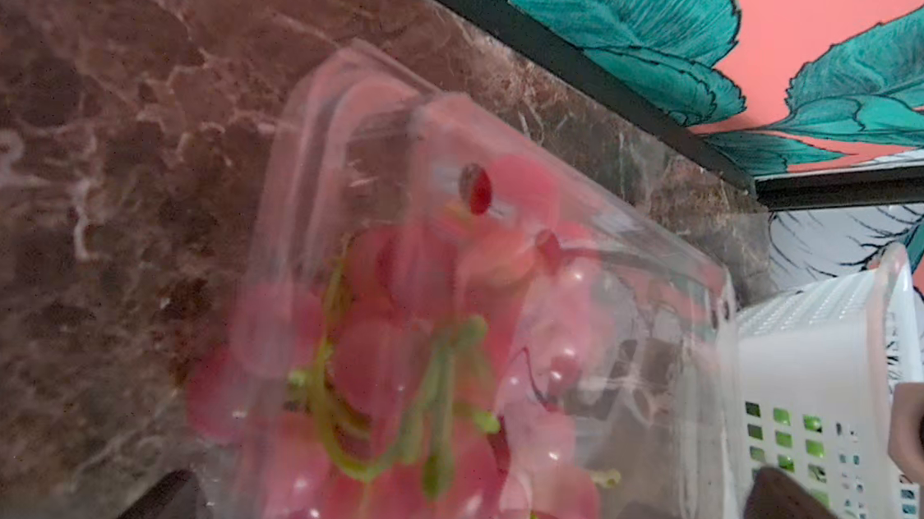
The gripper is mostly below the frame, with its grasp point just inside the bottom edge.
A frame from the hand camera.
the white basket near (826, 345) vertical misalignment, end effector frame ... down by 9 centimeters
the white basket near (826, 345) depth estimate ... 26 centimeters
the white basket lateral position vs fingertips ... right by 17 centimeters
